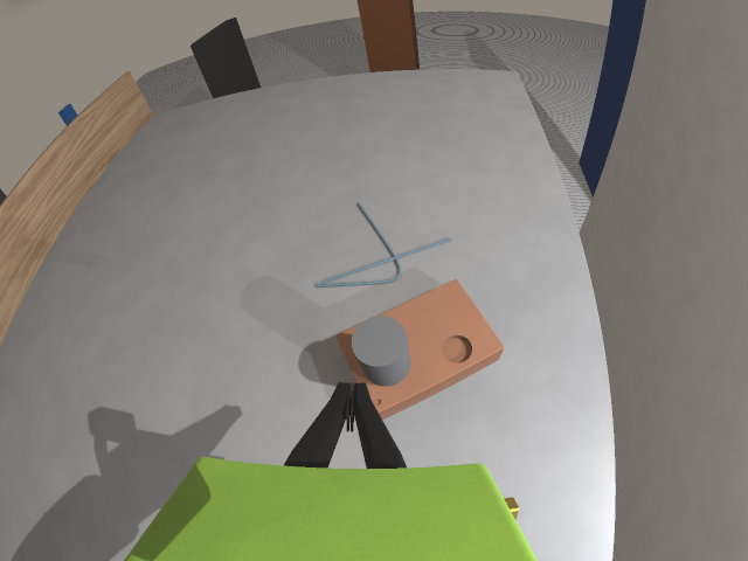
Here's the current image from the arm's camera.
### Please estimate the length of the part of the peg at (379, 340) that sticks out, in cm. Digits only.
5

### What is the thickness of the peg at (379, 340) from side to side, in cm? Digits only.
4

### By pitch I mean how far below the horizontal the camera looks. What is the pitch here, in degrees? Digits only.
55

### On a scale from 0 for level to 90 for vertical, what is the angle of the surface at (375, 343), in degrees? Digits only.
0

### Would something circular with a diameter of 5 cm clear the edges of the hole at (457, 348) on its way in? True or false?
False.

